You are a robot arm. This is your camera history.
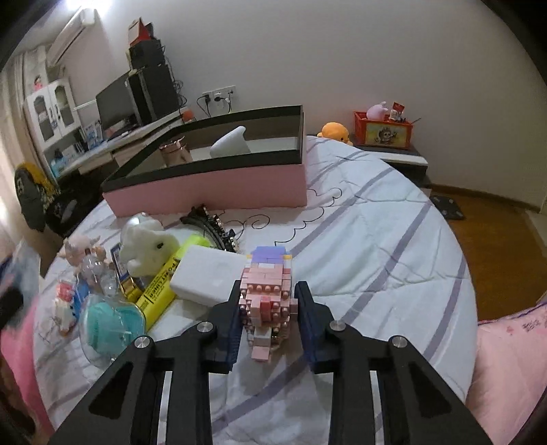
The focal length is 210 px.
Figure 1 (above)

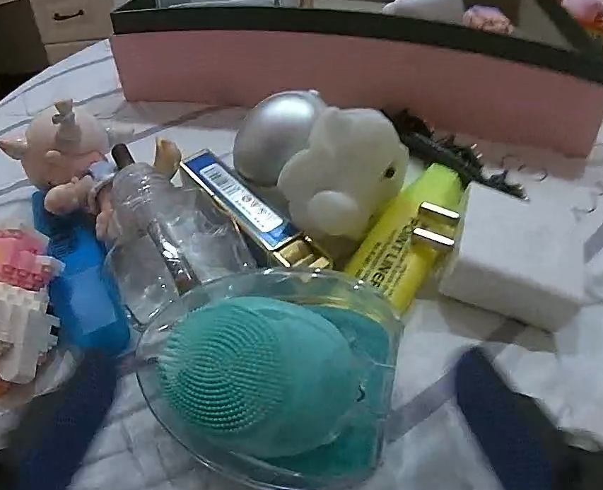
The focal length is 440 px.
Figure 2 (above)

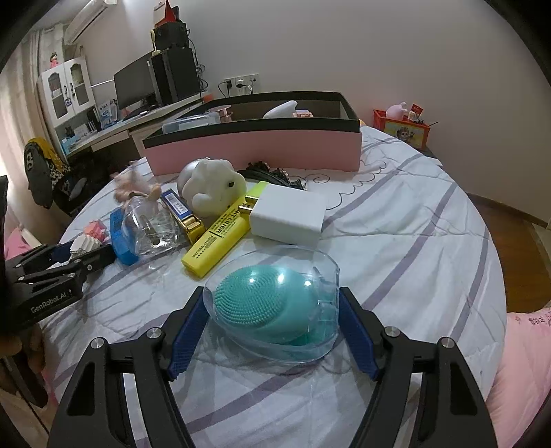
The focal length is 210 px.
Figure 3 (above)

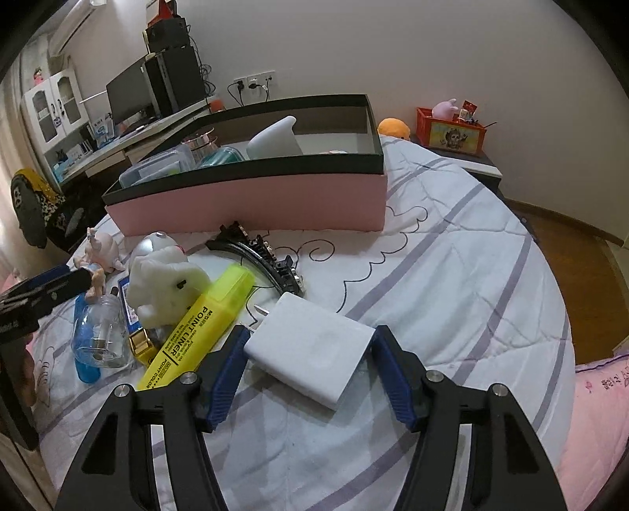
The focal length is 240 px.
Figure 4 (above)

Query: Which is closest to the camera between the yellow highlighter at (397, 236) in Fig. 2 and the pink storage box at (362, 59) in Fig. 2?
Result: The yellow highlighter sits closer.
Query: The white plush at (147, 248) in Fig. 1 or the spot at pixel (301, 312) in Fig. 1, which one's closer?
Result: Should be the spot at pixel (301, 312) in Fig. 1.
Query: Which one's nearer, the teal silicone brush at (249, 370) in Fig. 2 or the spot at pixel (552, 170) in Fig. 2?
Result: The teal silicone brush at (249, 370) in Fig. 2 sits closer.
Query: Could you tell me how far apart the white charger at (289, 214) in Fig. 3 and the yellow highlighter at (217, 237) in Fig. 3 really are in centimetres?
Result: My estimate is 5.4cm.
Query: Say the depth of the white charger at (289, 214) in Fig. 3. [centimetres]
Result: Roughly 14.3cm from the viewpoint.
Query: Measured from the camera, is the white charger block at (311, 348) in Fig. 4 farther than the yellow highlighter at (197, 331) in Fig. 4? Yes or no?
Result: No
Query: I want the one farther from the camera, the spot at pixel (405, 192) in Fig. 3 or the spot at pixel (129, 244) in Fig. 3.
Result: The spot at pixel (405, 192) in Fig. 3 is further away.
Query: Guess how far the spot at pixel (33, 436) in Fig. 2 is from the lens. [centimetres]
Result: Somewhere near 6.4cm.
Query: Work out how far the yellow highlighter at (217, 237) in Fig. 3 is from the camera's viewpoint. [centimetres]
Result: About 15.1cm.
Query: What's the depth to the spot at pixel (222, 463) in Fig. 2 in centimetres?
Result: About 9.6cm from the camera.
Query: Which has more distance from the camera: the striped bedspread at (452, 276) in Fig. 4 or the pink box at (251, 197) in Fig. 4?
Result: The pink box, I'd say.
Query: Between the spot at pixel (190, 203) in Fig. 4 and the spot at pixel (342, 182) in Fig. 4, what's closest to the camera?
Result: The spot at pixel (342, 182) in Fig. 4 is nearer.
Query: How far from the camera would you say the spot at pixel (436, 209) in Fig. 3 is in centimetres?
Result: Roughly 15.5cm.
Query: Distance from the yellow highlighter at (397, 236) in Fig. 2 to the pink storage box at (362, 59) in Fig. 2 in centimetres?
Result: Around 10.2cm, point to point.
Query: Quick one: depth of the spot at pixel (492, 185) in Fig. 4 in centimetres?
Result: 82.3cm, roughly.
